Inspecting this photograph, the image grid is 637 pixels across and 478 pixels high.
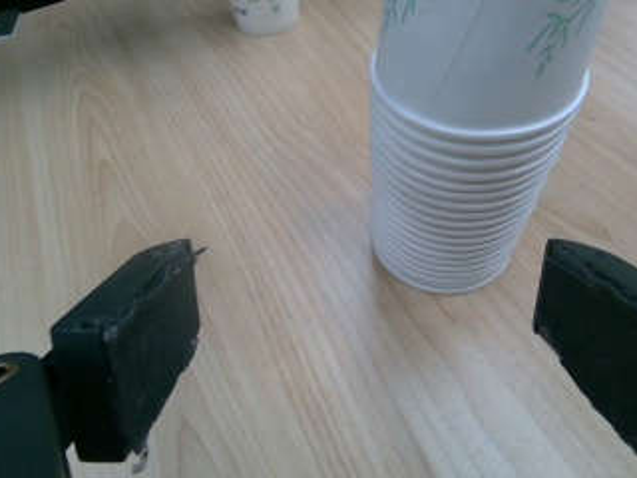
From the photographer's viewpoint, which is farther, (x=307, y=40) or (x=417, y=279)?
(x=307, y=40)

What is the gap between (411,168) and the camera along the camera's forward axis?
0.492 ft

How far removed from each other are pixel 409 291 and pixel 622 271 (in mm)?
138

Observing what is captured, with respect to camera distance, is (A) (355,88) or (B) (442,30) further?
(A) (355,88)

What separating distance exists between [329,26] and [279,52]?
5.2 centimetres

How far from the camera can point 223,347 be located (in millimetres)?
205

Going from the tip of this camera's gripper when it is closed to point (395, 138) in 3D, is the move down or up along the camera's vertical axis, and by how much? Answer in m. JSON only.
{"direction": "up", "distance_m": 0.041}

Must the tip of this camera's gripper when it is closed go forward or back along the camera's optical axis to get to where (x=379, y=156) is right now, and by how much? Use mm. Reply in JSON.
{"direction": "forward", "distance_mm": 54}

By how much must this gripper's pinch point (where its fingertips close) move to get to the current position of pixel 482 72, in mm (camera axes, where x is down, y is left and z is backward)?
(-52, -32, -3)

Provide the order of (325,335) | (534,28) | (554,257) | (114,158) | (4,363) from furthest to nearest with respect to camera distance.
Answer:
(114,158)
(325,335)
(534,28)
(554,257)
(4,363)

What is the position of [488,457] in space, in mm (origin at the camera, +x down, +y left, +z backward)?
(85, -66, -166)

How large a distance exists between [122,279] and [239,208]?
0.18 metres

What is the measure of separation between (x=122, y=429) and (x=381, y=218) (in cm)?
14.6

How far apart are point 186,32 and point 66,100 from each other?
0.11m

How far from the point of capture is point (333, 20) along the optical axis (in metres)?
0.36

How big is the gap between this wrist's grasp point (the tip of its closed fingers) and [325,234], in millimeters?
125

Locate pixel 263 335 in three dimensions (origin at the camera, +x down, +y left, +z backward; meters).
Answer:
(0.046, 0.026, -0.206)

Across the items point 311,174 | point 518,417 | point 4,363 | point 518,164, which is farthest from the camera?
point 311,174

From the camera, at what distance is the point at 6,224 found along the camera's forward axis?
26.8cm

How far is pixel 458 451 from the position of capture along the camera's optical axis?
0.17 metres

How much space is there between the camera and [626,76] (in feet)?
0.93

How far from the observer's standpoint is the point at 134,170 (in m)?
0.28

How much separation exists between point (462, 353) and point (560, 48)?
129mm

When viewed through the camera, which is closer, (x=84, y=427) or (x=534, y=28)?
(x=84, y=427)

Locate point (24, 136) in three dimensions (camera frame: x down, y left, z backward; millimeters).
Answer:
(-74, 211, -315)

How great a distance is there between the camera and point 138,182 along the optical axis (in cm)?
27.6

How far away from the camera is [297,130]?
288 millimetres
